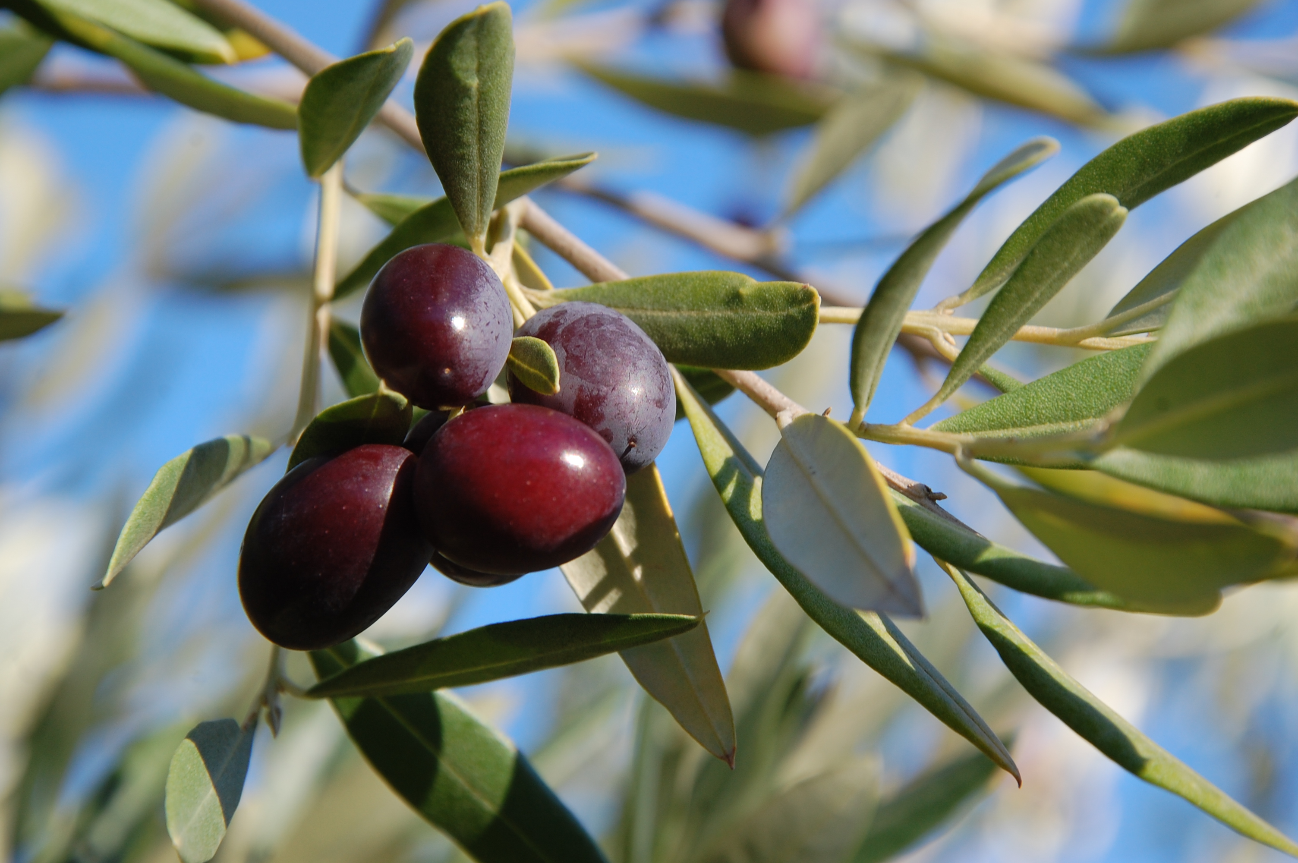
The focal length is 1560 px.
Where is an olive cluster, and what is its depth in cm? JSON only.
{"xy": [457, 462], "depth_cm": 14.8}
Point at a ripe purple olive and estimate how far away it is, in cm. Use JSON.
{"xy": [515, 488], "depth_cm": 14.7}
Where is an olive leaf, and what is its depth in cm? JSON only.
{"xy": [815, 604], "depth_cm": 16.1}
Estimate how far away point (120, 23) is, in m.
0.209
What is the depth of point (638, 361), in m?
0.158
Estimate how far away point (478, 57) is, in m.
0.160
